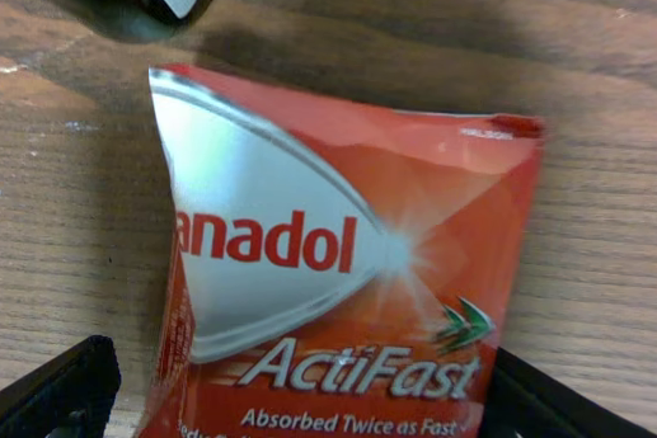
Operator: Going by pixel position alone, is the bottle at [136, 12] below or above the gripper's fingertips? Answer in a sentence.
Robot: The bottle at [136, 12] appears above the gripper's fingertips in the picture.
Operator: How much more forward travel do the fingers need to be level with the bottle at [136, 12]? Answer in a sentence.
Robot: Counting only the direction the gripper points, the bottle at [136, 12] is ahead of the jaw tips by 4.1 centimetres.
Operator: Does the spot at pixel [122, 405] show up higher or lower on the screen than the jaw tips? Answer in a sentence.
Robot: In the picture, the spot at pixel [122, 405] appears lower than the jaw tips.
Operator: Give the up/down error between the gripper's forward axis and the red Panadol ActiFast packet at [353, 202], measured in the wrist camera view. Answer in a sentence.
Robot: Aligning the fingers with the red Panadol ActiFast packet at [353, 202], as seen in the wrist camera, takes a vertical move of 4.4 centimetres up.
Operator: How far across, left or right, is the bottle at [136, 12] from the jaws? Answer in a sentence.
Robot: Laterally, the bottle at [136, 12] lies away from the gripper tips by 3.3 centimetres to the left.
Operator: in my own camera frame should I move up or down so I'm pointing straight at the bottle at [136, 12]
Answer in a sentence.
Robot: In the camera picture, the vertical way to aim at the bottle at [136, 12] is up.
